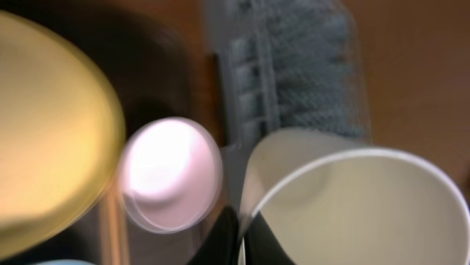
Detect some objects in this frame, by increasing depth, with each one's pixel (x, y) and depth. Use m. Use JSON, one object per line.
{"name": "yellow bowl", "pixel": [62, 132], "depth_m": 0.222}
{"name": "gray wire rack", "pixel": [282, 63], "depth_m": 0.452}

